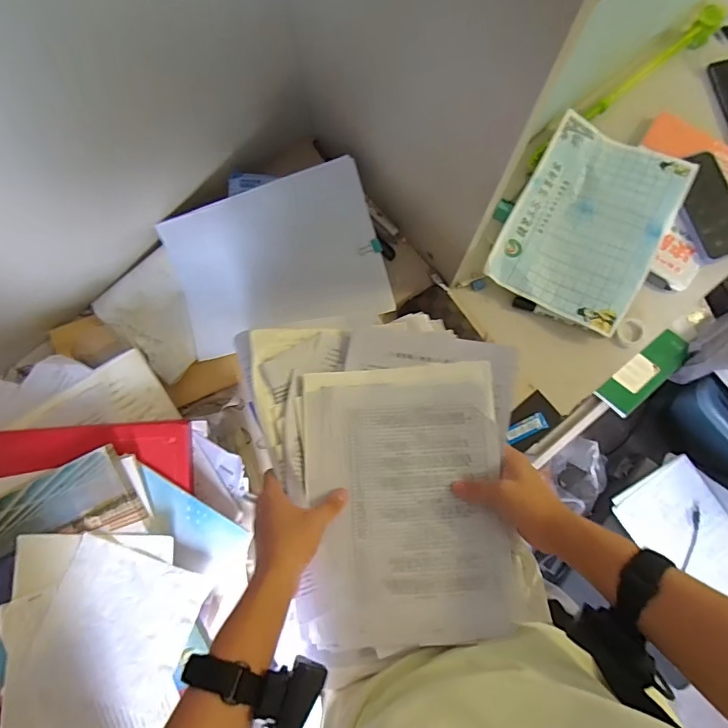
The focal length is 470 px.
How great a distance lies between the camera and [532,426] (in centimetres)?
66.4

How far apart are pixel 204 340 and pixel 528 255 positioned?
1.618 feet

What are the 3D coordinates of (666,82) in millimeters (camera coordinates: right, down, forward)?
(494, -460, 767)

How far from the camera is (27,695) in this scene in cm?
53.1

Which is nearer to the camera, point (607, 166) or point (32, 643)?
point (32, 643)

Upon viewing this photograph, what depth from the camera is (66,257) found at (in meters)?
0.647

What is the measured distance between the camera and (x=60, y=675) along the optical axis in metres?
0.537

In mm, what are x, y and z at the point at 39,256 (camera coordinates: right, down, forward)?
(-433, -143, 625)

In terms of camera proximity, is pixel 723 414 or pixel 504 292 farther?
pixel 723 414

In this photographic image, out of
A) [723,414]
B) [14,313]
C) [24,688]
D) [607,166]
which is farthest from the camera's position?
[723,414]

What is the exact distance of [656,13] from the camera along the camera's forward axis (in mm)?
1138

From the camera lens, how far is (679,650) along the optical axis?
0.379 meters

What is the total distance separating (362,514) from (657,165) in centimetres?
65.3

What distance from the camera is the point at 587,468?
1144 mm

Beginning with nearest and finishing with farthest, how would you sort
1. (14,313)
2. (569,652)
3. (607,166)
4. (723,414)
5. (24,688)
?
(569,652) < (24,688) < (14,313) < (607,166) < (723,414)

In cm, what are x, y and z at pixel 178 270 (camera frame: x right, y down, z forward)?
(-27.1, -13.6, 68.6)

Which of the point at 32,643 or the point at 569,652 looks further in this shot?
the point at 32,643

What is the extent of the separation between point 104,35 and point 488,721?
0.758 m

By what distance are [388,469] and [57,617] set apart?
418 mm

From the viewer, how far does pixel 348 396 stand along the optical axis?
0.542 m

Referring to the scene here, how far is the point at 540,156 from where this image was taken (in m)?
0.697

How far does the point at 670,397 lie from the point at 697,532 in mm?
333

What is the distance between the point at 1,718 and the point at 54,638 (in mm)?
99
